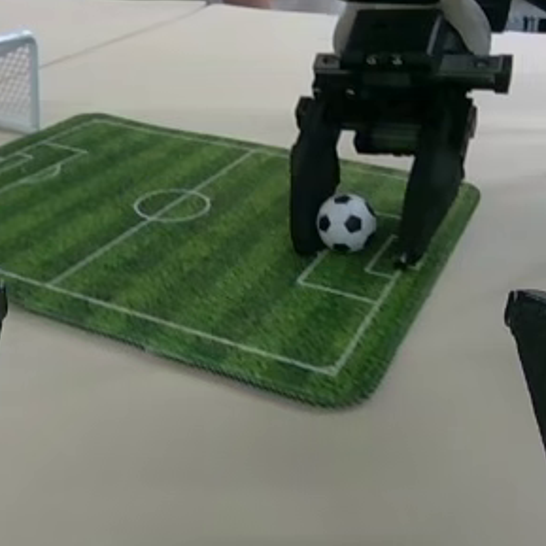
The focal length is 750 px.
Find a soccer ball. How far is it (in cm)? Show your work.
Location: (346, 223)
Edges: (318, 223), (376, 223)
Span in the image = 376 - 318 = 58 px
Real span ≈ 2.2 cm
Distance from the camera = focal length × real span / span in the image = 750 × 2.2 / 58 = 28.4 cm
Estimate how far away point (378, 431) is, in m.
0.196
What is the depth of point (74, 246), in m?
0.286
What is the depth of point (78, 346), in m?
0.230
